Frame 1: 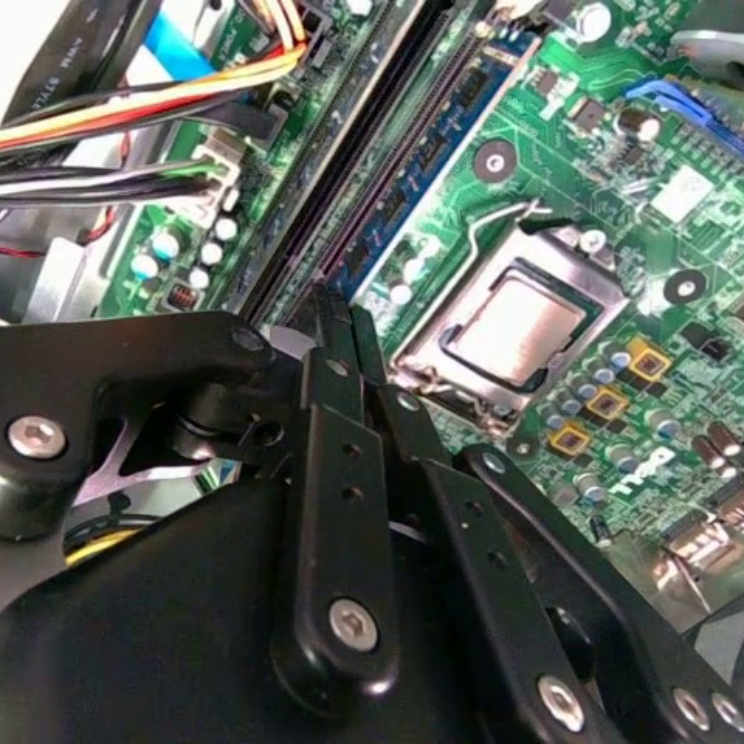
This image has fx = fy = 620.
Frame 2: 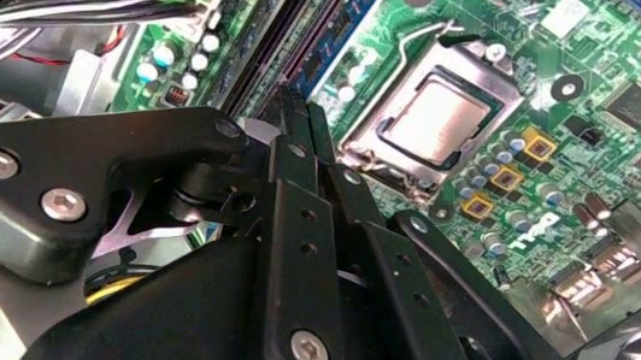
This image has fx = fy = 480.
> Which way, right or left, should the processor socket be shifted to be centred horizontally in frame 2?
left
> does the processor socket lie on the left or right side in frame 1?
right
